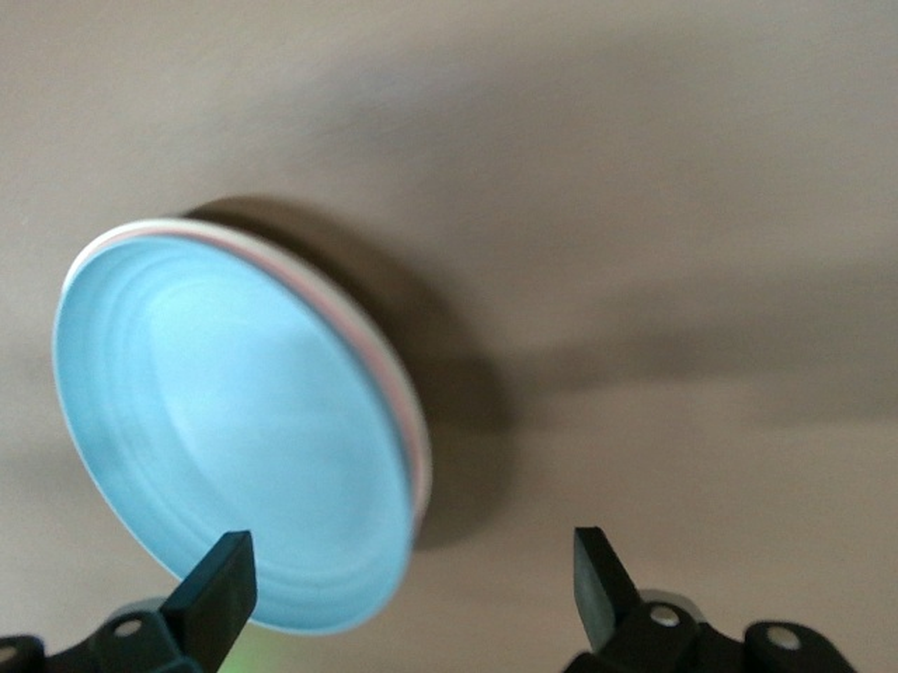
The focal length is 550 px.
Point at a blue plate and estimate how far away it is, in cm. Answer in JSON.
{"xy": [225, 422], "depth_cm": 27.2}
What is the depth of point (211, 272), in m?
0.231
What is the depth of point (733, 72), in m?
0.151
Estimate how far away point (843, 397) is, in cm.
18.3
